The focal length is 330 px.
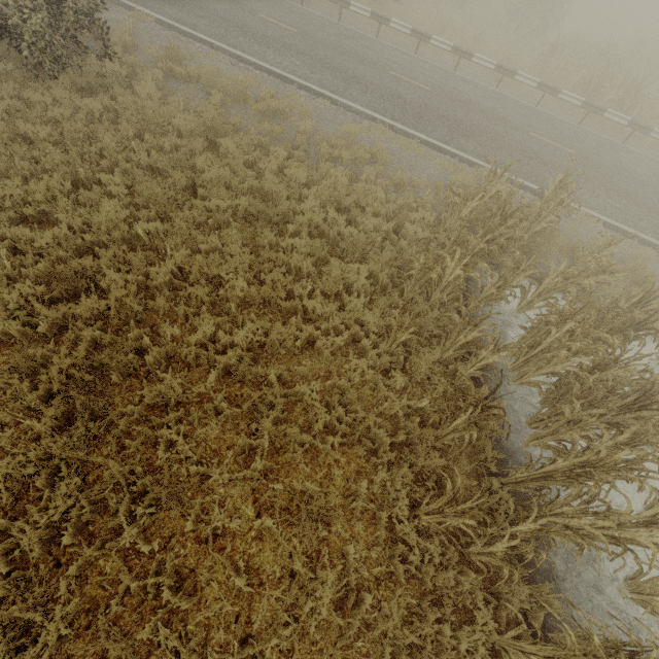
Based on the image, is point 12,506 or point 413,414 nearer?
point 12,506

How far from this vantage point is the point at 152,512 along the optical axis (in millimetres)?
4082

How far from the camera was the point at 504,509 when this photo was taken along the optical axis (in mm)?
4480

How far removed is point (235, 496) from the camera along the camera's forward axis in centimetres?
436

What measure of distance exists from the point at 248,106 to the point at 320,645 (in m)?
12.0

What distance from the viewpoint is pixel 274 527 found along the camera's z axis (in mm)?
4047

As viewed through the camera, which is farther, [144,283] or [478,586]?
[144,283]

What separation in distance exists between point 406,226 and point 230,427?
581 cm

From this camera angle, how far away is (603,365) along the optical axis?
211 inches

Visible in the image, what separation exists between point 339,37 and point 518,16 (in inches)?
657

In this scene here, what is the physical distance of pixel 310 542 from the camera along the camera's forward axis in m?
4.25

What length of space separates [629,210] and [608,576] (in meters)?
10.8

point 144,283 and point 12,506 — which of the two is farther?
point 144,283

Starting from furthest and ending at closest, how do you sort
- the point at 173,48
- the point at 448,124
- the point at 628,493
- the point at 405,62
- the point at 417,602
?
the point at 405,62
the point at 448,124
the point at 173,48
the point at 628,493
the point at 417,602

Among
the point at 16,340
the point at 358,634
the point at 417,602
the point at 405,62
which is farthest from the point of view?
the point at 405,62

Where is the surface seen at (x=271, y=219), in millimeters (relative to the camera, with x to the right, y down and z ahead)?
(-1292, -2436, 7320)

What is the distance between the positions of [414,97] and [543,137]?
199 inches

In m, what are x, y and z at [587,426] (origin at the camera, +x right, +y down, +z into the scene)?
(3.72, 1.40, 4.75)

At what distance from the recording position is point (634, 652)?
3.44 m

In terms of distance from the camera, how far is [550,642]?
421 cm

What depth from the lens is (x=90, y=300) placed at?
199 inches

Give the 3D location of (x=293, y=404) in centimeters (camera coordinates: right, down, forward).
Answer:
(-56, 118, 521)

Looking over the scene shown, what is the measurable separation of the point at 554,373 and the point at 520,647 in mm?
3784
